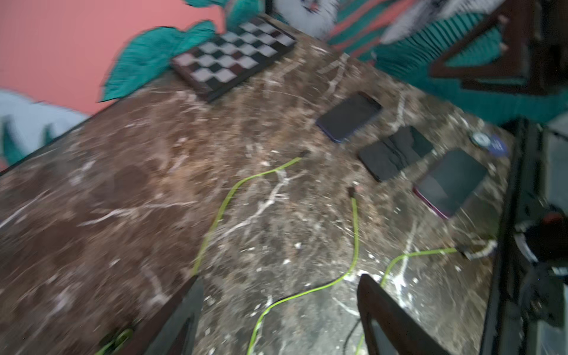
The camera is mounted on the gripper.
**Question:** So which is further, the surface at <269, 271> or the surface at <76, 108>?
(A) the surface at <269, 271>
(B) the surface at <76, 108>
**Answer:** (B)

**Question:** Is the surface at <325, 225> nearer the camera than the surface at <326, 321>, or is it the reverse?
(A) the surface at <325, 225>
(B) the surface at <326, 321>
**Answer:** (B)

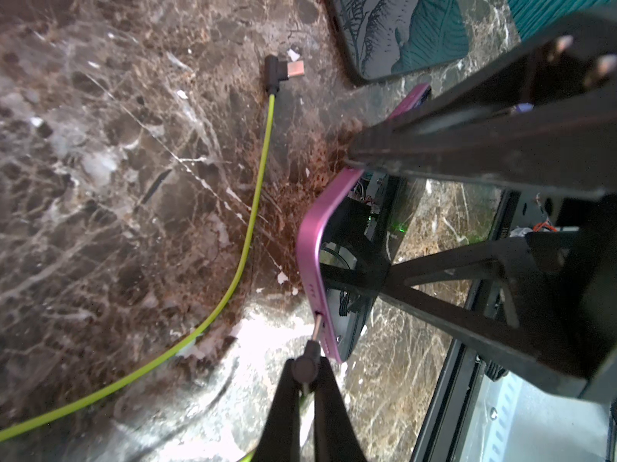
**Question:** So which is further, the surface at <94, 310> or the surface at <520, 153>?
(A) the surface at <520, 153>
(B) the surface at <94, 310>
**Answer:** (B)

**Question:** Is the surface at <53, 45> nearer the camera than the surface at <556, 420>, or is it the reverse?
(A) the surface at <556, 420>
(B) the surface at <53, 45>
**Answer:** (B)

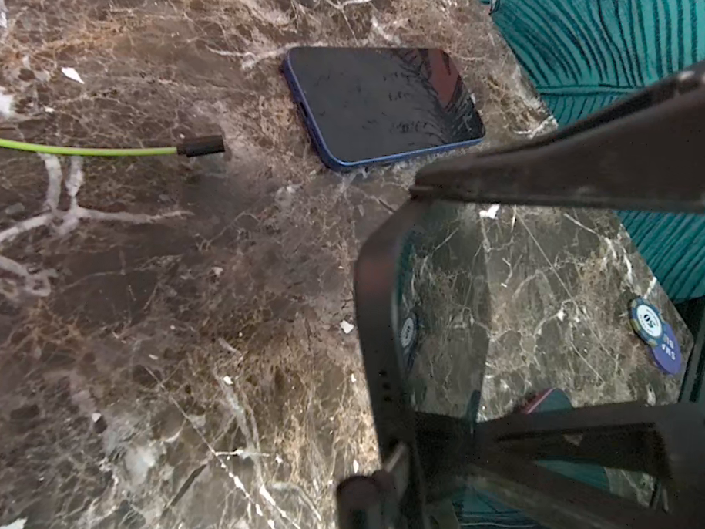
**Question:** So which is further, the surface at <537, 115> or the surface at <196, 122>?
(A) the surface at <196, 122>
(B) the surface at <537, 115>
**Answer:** (B)

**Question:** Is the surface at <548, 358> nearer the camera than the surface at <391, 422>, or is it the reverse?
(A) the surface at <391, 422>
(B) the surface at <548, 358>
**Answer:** (A)

